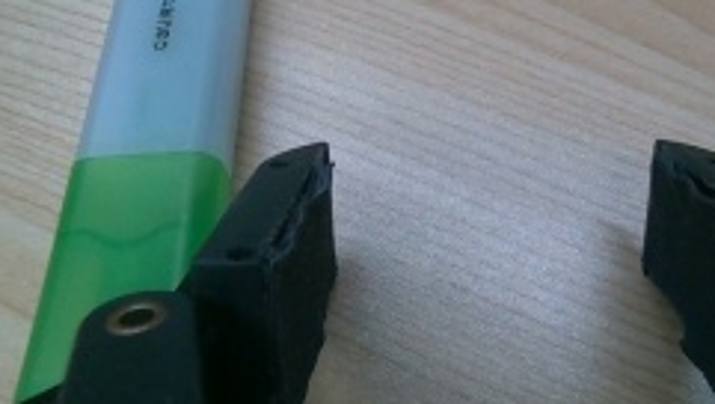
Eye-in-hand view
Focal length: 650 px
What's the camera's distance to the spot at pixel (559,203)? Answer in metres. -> 0.113 metres.
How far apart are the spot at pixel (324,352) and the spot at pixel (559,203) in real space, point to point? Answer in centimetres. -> 4.8 centimetres.
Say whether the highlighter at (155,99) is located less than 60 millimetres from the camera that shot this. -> No.
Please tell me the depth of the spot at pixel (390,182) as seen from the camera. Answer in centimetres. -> 11.9 centimetres.
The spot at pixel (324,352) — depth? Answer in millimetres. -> 107 millimetres.
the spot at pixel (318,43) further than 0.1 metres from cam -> Yes.
